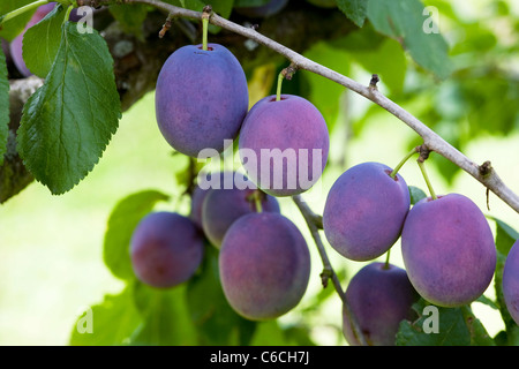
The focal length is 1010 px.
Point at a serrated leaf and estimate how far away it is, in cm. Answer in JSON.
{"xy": [70, 112], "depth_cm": 44.8}
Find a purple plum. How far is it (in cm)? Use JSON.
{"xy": [448, 249], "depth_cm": 42.5}
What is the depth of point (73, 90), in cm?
44.9
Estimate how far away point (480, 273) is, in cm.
42.6
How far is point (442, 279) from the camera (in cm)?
42.5
